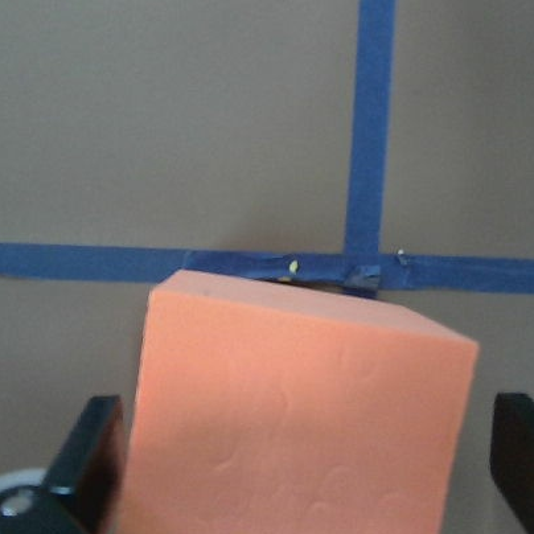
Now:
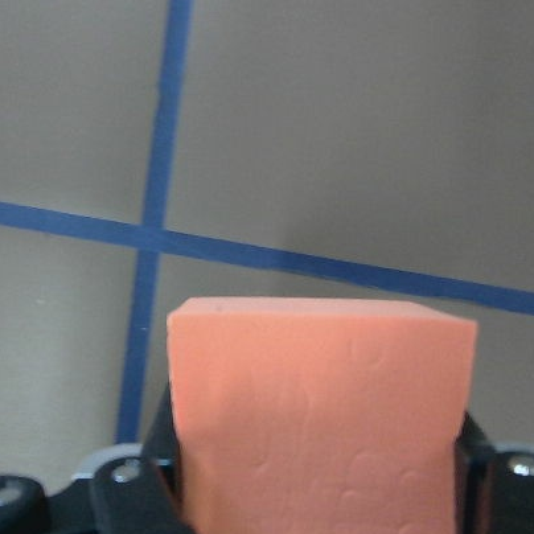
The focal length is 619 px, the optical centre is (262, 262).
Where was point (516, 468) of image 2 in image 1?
on the gripper
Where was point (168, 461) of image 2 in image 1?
on the gripper
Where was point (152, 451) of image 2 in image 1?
on the gripper
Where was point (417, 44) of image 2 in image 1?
out of view
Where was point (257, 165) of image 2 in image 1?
out of view
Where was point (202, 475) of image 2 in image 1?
moved
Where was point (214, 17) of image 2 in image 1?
out of view
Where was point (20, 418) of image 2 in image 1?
out of view
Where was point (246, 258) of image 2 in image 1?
out of view
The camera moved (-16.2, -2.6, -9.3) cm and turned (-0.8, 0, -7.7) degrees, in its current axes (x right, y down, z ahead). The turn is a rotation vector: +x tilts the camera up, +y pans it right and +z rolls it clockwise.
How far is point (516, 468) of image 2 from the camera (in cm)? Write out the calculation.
Match in image 1: it moves with the camera, so can't triangulate
Depth by eye ≈ 10.7 cm
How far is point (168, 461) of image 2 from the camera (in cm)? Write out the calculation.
Match in image 1: it moves with the camera, so can't triangulate
Depth by eye ≈ 11.5 cm
